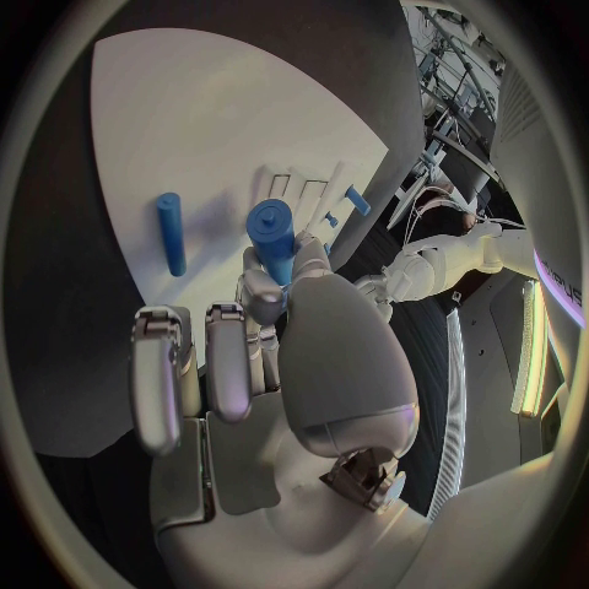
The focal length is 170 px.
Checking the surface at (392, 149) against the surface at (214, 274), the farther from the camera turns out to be the surface at (392, 149).
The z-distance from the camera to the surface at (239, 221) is 0.14 m.
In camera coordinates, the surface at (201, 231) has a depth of 0.12 m.
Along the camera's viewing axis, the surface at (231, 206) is 0.12 m out.
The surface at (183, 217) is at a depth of 0.10 m.
